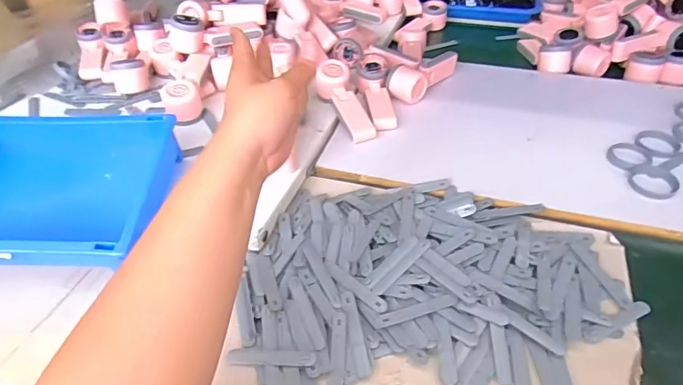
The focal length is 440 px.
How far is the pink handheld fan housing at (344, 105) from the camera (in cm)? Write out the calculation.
Edges: (323, 60), (360, 142)
True span ≈ 14.8 cm
Span in the image = √((360 - 323)² + (142 - 60)²) = 90 px
Depth = focal length · true span / span in the image = 440 · 14.8 / 90 = 72.4 cm
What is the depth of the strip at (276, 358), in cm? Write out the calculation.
Edges: (226, 355), (316, 358)
True span ≈ 9.3 cm
Span in the image = √((316 - 226)² + (358 - 355)²) = 90 px
Depth = focal length · true span / span in the image = 440 · 9.3 / 90 = 45.5 cm
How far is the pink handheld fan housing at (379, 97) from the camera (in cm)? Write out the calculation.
Edges: (368, 54), (383, 130)
True span ≈ 13.5 cm
Span in the image = √((383 - 368)² + (130 - 54)²) = 77 px
Depth = focal length · true span / span in the image = 440 · 13.5 / 77 = 77.1 cm
